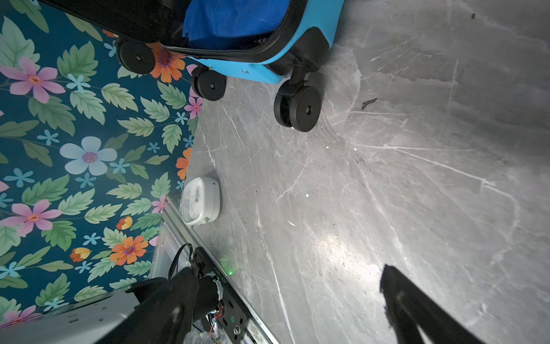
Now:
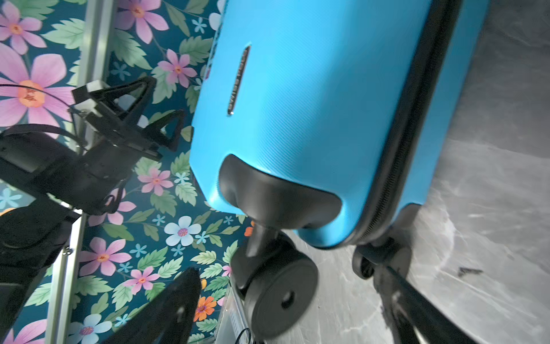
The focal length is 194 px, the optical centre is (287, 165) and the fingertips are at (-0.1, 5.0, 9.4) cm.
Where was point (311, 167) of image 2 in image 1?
out of view
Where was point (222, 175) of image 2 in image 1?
out of view
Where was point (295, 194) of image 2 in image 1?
out of view
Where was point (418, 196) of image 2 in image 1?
[325, 28]
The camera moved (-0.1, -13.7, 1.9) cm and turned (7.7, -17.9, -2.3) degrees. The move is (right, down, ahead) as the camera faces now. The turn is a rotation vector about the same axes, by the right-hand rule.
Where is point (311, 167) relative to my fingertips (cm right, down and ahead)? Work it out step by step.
Match in image 1: out of view, so can't triangulate
Estimated depth: about 11.3 cm
Right of the camera = (x - centre x) * depth / focal length = (311 - 287) * 11.3 / 194 = 1.4 cm
Down from the camera = (y - centre y) * depth / focal length = (167 - 165) * 11.3 / 194 = 0.1 cm
Offset = (right, down, depth) - fingertips = (1.4, 0.1, 11.3) - (-0.1, 5.0, 9.4) = (1.5, -4.9, 1.9) cm
Would closing now pinch that exact spot? no
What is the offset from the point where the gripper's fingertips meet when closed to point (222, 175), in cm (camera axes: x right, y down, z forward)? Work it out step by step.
Match in image 1: out of view, so can't triangulate
Estimated depth: about 14.8 cm
Right of the camera = (x - centre x) * depth / focal length = (222 - 287) * 14.8 / 194 = -5.0 cm
Down from the camera = (y - centre y) * depth / focal length = (175 - 165) * 14.8 / 194 = 0.8 cm
Offset = (right, down, depth) - fingertips = (-5.0, 0.8, 14.8) - (-0.1, 5.0, 9.4) = (-4.9, -4.2, 5.4) cm
Would closing now pinch that exact spot? no
